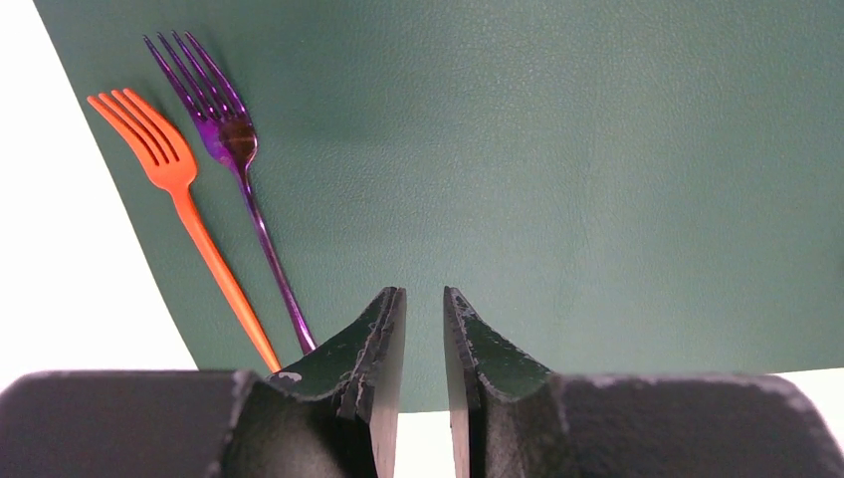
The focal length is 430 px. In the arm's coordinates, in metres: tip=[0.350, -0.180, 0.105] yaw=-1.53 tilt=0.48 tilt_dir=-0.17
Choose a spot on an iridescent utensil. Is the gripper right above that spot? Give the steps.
Iridescent utensil: pixel (212, 102)
Going straight down, the gripper lands at: (415, 249)
Offset right in the picture ≈ -0.069 m
Offset up in the picture ≈ 0.063 m
Picture right, in the arm's axes = (cos(yaw), sin(yaw)) = (cos(-1.53), sin(-1.53)) = (0.041, -0.999)
Picture up, in the arm's axes = (-sin(yaw), cos(yaw)) = (0.999, 0.041)
Move = offset right * picture right + offset up * picture up = -0.069 * (0.041, -0.999) + 0.063 * (0.999, 0.041) = (0.060, 0.072) m
New position = tip + move = (0.350, -0.180) + (0.060, 0.072) = (0.410, -0.108) m
Distance to move = sqrt(0.060^2 + 0.072^2) = 0.094 m
Lined up (within 0.02 m)? 0.094 >= 0.02, so no
